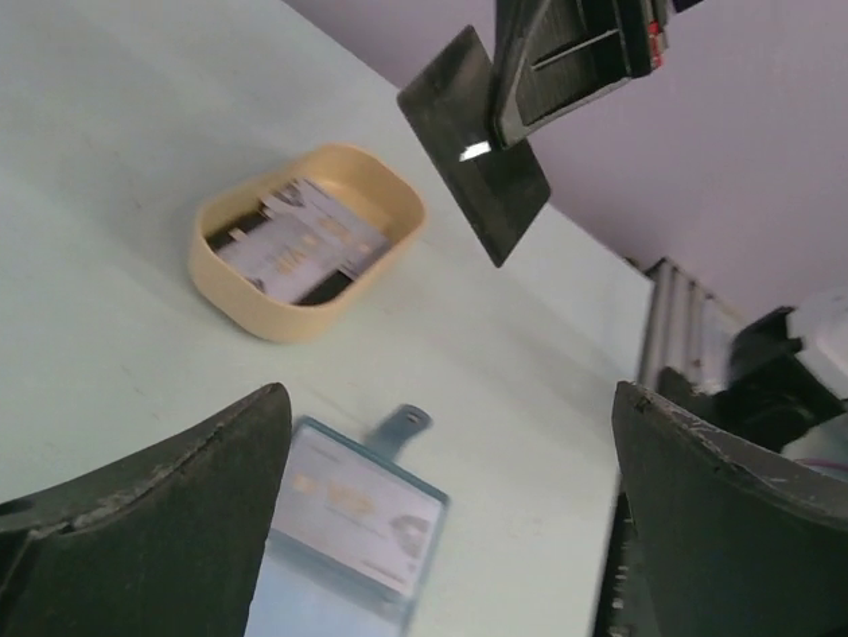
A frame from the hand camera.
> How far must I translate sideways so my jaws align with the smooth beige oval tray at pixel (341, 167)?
91 millimeters to the left
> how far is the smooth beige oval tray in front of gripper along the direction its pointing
316 millimeters
